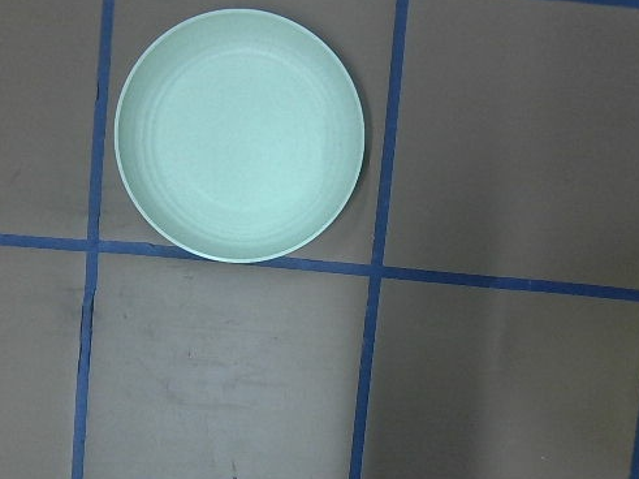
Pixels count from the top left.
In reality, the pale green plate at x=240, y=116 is 200 millimetres wide.
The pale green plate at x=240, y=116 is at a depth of 501 millimetres.
